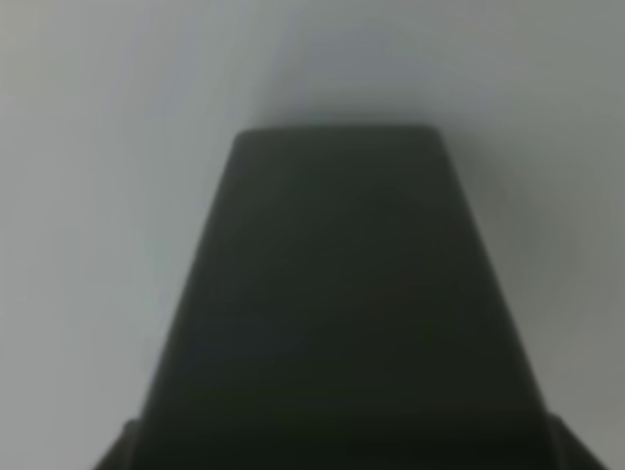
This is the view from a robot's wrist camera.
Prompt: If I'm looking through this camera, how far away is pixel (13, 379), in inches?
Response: approx. 8.3 in

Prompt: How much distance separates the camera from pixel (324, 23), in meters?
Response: approx. 0.181 m

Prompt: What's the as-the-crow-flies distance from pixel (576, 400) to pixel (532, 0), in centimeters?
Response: approx. 8.4 cm

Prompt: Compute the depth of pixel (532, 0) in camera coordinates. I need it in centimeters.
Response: approx. 18.2 cm

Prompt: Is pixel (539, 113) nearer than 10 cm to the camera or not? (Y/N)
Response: N

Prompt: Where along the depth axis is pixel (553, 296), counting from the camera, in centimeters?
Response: approx. 20.9 cm

